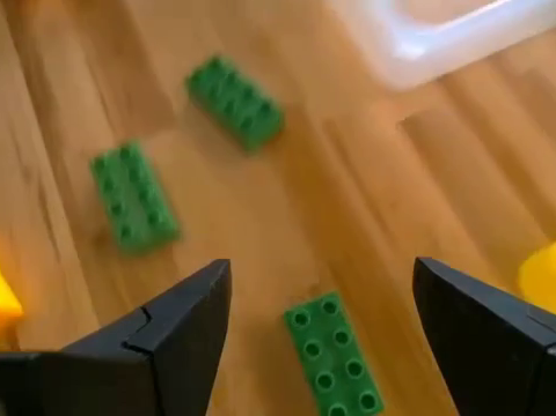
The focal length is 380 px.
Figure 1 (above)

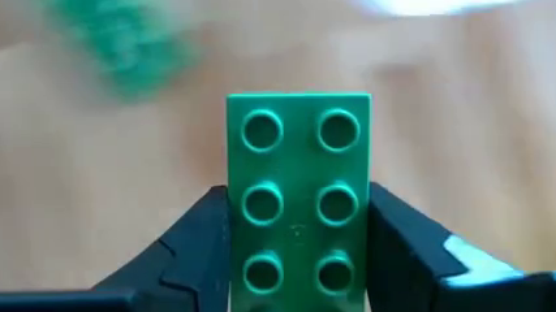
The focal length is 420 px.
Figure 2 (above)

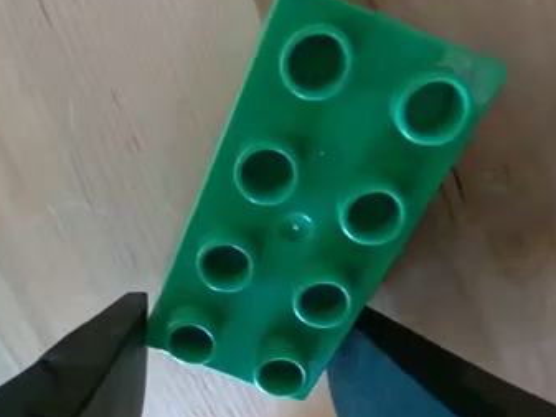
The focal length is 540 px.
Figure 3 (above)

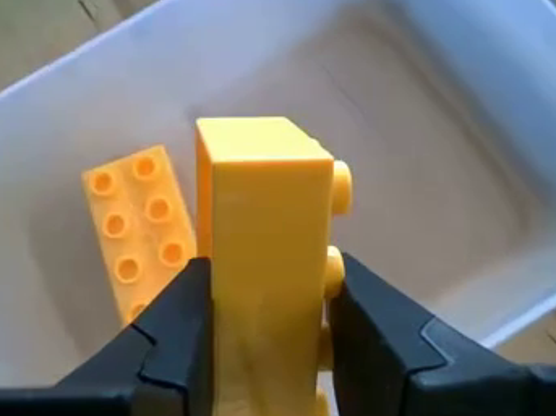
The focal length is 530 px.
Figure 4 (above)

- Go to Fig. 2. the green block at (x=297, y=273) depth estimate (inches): 3.8
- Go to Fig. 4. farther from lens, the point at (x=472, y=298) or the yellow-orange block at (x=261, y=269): point at (x=472, y=298)
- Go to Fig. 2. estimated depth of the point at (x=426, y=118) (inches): 7.6
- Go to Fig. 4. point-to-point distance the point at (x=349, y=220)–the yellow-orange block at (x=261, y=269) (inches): 4.7
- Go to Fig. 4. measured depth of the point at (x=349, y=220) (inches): 8.0
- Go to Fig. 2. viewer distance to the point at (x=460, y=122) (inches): 7.7
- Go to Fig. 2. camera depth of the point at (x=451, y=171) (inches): 7.8
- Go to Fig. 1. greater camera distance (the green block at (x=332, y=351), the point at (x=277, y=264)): point at (x=277, y=264)
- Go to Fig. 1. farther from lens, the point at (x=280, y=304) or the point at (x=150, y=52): point at (x=150, y=52)
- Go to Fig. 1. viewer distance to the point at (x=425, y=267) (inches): 3.8
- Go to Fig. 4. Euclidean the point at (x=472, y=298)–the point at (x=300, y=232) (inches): 5.2
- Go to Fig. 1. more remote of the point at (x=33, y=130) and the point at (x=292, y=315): point at (x=33, y=130)
